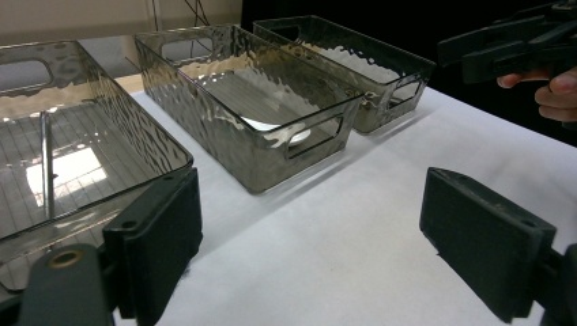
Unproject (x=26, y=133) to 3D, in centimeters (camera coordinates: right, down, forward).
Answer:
(-28.1, -3.2, 31.4)

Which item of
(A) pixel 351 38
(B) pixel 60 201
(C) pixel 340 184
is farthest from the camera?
(A) pixel 351 38

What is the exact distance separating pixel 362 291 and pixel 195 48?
395mm

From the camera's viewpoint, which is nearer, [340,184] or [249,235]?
[249,235]

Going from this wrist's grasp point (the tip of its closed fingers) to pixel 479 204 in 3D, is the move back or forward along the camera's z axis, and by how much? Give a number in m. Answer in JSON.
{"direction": "back", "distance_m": 0.040}

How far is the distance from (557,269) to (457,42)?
0.963ft

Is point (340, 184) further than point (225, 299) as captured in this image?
Yes

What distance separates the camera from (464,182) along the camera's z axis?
83 millimetres

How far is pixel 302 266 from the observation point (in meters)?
0.239

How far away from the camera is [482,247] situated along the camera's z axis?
2.85 inches

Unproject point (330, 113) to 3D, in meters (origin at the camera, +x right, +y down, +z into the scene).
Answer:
(0.041, -0.050, 0.294)

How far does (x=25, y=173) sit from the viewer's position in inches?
10.76

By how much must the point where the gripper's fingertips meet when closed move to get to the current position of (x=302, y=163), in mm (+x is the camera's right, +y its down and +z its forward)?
(6, -7, 203)

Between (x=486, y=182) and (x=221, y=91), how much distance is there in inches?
14.82

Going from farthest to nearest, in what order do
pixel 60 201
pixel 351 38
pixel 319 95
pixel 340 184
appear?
pixel 351 38, pixel 319 95, pixel 340 184, pixel 60 201

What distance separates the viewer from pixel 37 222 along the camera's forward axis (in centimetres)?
23.6

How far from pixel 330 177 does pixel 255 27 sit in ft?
1.007

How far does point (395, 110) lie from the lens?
1.395 ft

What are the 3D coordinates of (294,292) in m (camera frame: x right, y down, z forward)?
(0.005, 0.098, 0.221)

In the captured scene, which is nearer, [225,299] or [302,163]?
[225,299]

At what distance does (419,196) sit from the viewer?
32.3 cm

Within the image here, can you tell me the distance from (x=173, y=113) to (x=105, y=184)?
0.123 meters

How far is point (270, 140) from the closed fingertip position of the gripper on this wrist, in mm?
146

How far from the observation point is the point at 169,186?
0.076 meters

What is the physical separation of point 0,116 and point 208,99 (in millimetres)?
245

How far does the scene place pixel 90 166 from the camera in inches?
11.37

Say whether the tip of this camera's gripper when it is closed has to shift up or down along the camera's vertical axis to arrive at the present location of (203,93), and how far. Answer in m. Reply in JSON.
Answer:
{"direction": "up", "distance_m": 0.075}
